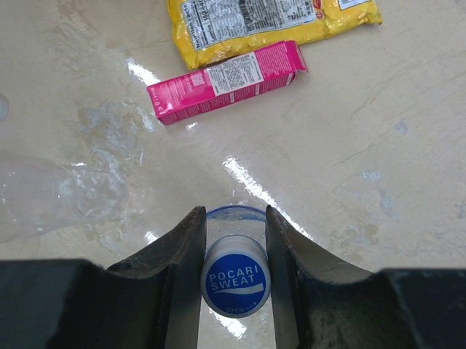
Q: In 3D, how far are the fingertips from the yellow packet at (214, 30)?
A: 240 mm
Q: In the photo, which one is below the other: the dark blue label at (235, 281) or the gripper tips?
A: The dark blue label at (235, 281)
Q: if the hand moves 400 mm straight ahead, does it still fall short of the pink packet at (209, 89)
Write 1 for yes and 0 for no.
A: 0
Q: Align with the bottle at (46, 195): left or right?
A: Left
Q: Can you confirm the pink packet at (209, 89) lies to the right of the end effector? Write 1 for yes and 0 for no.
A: 0
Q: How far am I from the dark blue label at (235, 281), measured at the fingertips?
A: 41 mm
